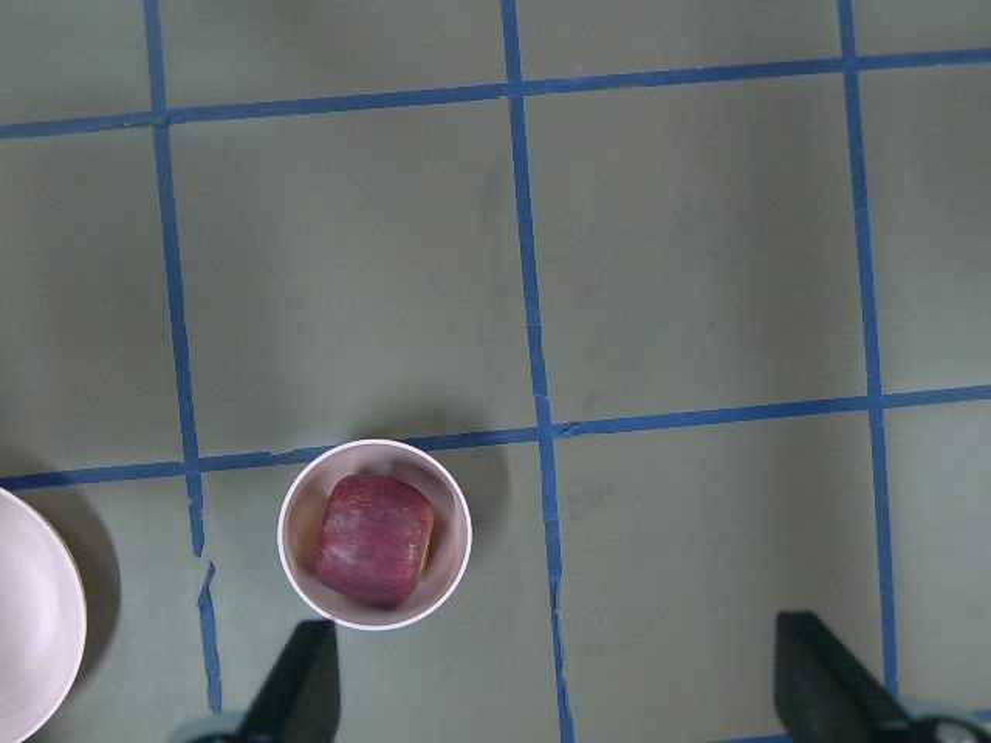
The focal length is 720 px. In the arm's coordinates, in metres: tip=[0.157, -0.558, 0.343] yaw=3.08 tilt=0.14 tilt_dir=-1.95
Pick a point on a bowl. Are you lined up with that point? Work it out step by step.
Bowl: pixel (397, 460)
Spot straight below the gripper: (499, 471)
Offset right in the image: about -0.069 m
Offset up in the image: about 0.012 m
Image right, in the arm's axes = (cos(yaw), sin(yaw)) = (cos(3.08), sin(3.08)) = (-0.998, 0.062)
Image up, in the arm's axes = (-sin(yaw), cos(yaw)) = (-0.062, -0.998)
Move = offset right * image right + offset up * image up = -0.069 * (-0.998, 0.062) + 0.012 * (-0.062, -0.998) = (0.068, -0.016) m
Goal = tip + move = (0.157, -0.558) + (0.068, -0.016) = (0.225, -0.574) m
Distance to move = sqrt(0.068^2 + (-0.016)^2) = 0.070 m
Lined up (within 0.02 m)? 0.070 >= 0.02, so no
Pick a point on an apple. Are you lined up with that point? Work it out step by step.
Apple: pixel (377, 530)
Spot straight below the gripper: (499, 471)
Offset right in the image: about -0.079 m
Offset up in the image: about -0.029 m
Image right, in the arm's axes = (cos(yaw), sin(yaw)) = (cos(3.08), sin(3.08)) = (-0.998, 0.062)
Image up, in the arm's axes = (-sin(yaw), cos(yaw)) = (-0.062, -0.998)
Move = offset right * image right + offset up * image up = -0.079 * (-0.998, 0.062) + (-0.029) * (-0.062, -0.998) = (0.081, 0.024) m
Goal = tip + move = (0.157, -0.558) + (0.081, 0.024) = (0.238, -0.534) m
Distance to move = sqrt(0.081^2 + 0.024^2) = 0.084 m
Lined up (within 0.02 m)? 0.084 >= 0.02, so no
